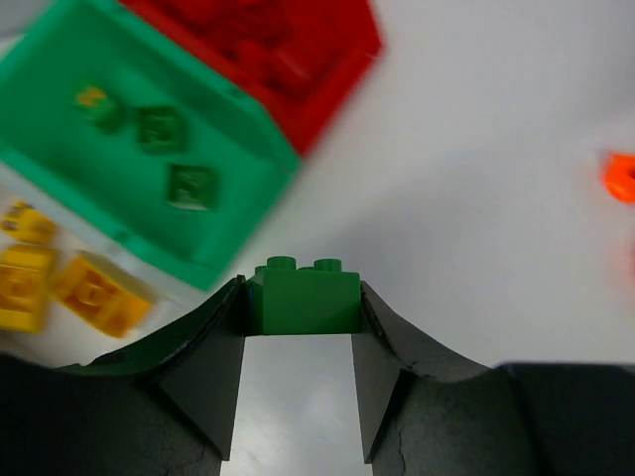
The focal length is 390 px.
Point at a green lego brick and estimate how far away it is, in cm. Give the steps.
Location: (303, 296)
Endpoints: (304, 267), (304, 334)
Size in pixels = 334 - 267 = 67 px
Physical size ≈ 2.0 cm
Depth = focal length · physical size / size in pixels = 390 · 2.0 / 67 = 11.6 cm
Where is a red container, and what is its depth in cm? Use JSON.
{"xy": [328, 108], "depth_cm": 29.9}
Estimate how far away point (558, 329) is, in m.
0.333
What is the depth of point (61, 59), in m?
0.240
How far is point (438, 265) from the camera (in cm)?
32.7
